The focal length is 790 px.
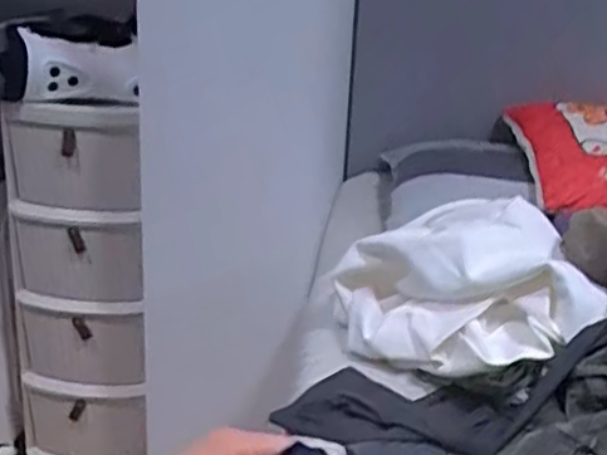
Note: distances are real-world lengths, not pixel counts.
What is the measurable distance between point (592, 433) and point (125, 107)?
1.052 meters

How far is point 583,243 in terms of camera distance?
0.990 meters

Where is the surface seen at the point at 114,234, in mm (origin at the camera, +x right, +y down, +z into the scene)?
(-367, 13, 1553)

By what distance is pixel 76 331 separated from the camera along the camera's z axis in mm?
1605

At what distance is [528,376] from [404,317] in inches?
7.08

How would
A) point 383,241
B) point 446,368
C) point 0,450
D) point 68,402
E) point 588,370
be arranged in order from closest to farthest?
point 588,370
point 446,368
point 383,241
point 68,402
point 0,450

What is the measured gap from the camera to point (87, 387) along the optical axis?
5.425ft

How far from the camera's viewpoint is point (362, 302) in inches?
43.75

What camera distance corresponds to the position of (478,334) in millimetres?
1005

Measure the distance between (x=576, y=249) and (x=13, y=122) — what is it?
1117mm

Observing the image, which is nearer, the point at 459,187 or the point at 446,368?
the point at 446,368

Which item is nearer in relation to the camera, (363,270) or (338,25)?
(363,270)

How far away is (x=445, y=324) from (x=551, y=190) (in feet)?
1.764

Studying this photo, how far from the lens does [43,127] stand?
155.5cm

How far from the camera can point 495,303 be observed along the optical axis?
3.329 ft

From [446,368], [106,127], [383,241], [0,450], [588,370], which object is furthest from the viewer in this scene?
[0,450]

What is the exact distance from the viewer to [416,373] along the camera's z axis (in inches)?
41.13

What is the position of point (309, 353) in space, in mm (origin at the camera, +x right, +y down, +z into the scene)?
(10, 193, 1201)

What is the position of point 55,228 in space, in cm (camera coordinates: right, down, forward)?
(-47.4, 0.1, 153.4)

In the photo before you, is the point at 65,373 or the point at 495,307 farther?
the point at 65,373

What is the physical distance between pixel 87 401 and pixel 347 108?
0.838 m

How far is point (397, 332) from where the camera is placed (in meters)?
1.064

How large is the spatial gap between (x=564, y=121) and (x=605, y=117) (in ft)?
0.262
